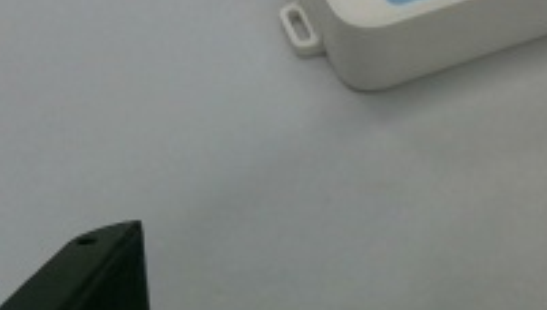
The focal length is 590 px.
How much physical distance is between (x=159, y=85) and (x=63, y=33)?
0.049m

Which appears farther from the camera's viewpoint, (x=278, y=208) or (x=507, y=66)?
(x=507, y=66)

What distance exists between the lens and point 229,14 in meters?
0.223

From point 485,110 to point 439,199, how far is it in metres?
0.036

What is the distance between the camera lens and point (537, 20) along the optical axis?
0.183 metres

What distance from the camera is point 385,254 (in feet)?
0.522

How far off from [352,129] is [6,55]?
5.15 inches

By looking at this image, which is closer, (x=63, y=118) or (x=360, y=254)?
(x=360, y=254)

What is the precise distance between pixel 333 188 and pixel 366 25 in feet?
0.154

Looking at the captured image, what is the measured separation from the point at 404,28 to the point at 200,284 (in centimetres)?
9.2

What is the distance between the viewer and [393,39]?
0.171 meters

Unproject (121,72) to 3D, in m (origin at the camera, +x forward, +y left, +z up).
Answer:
(0.213, 0.052, 0.028)

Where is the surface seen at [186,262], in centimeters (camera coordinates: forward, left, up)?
(16.6, 2.4, -3.0)

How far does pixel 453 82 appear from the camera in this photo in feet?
0.626

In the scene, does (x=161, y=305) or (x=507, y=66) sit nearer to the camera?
(x=161, y=305)

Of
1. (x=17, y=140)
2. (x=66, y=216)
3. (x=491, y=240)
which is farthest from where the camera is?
(x=17, y=140)

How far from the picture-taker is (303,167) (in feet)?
0.588

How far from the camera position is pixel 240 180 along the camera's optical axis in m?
0.179

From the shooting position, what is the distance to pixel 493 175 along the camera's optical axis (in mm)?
169

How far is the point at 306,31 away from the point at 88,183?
87 mm

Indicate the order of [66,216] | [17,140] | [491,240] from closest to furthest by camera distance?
[491,240] → [66,216] → [17,140]

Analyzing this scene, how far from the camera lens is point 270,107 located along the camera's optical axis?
19.5 centimetres

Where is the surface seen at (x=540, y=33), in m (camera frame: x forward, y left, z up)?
(0.187, -0.085, 0.038)
